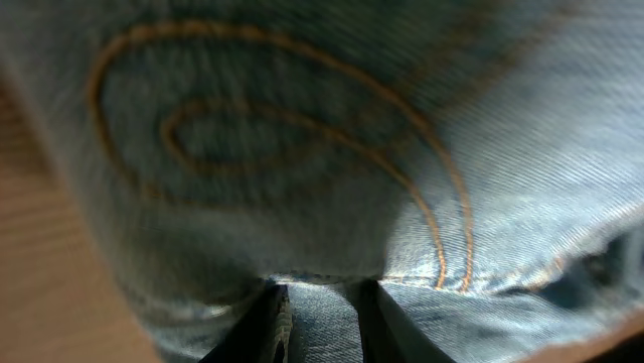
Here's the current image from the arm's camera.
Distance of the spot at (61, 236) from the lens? 9 centimeters.
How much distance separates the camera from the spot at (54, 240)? 9 centimeters.
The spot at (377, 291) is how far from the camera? 8 centimeters.
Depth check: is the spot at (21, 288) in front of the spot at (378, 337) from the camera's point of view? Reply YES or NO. NO.
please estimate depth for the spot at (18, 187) 8 centimeters.
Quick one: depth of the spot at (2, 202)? 8 centimeters.
